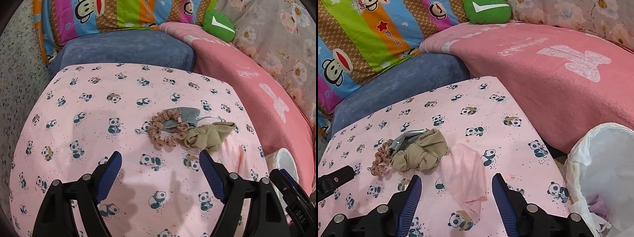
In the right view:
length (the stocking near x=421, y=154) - 9.2 cm.
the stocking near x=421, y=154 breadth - 5.5 cm.
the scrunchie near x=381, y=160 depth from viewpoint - 26.5 cm.
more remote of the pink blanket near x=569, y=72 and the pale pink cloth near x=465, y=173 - The pink blanket.
